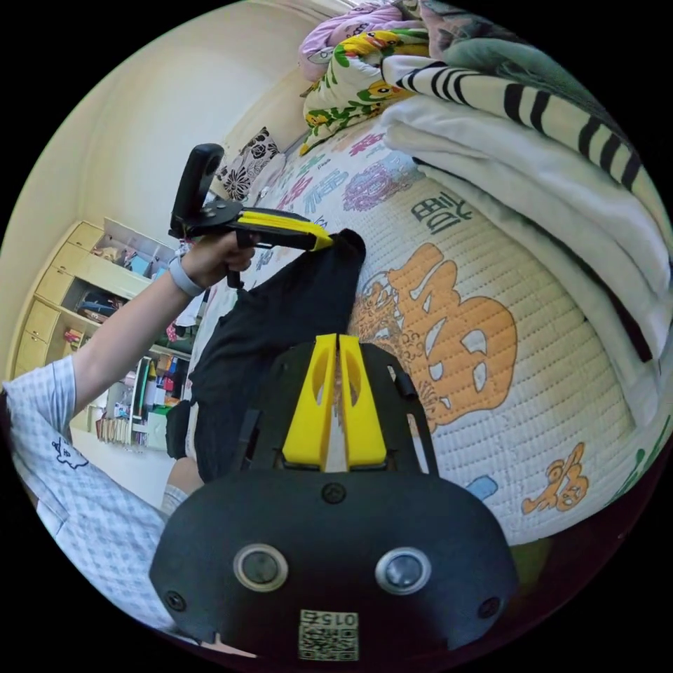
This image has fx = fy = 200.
What is the distance between the camera and the spot at pixel (373, 500)? [mm] Answer: approximately 42 mm
the spot at pixel (499, 429) further than 210 mm from cam Answer: nope
How far would I have to move to get from the spot at pixel (402, 279) to the spot at pixel (432, 230) in a straight line? [mm] Answer: approximately 70 mm
Would you say the spot at pixel (254, 194) lies more than 2000 mm from where the camera is? Answer: nope
In this picture, how far from the camera is the spot at pixel (366, 495)? [mm] Answer: approximately 44 mm
